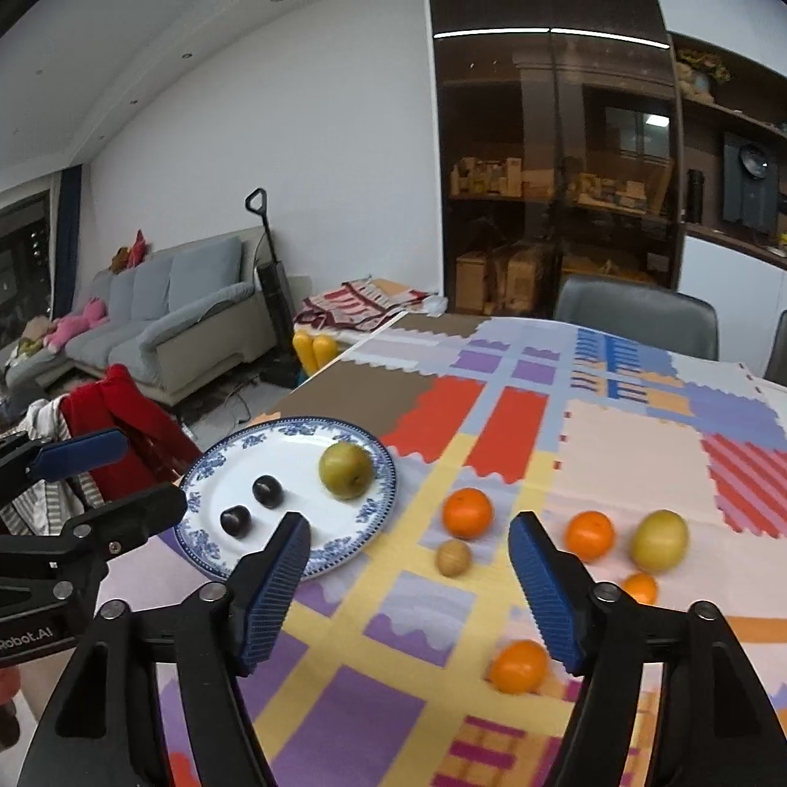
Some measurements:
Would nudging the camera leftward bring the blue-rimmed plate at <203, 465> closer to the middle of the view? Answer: yes
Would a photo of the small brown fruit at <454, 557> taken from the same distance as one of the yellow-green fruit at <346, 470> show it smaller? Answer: yes
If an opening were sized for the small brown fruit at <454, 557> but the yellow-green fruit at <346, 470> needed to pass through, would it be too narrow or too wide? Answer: too narrow
